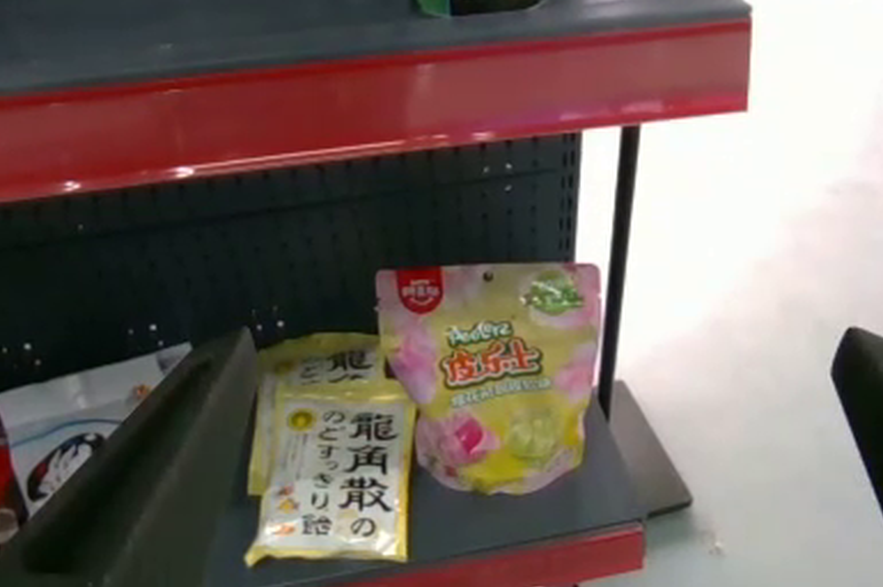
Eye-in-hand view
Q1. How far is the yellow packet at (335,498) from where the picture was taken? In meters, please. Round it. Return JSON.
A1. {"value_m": 0.64}

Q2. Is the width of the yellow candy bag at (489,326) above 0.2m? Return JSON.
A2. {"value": false}

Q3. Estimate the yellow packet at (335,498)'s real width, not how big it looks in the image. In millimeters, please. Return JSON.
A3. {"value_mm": 118}

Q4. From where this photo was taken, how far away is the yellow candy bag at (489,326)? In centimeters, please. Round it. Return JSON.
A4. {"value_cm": 58}

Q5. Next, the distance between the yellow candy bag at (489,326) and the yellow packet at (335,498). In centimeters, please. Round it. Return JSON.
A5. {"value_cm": 20}

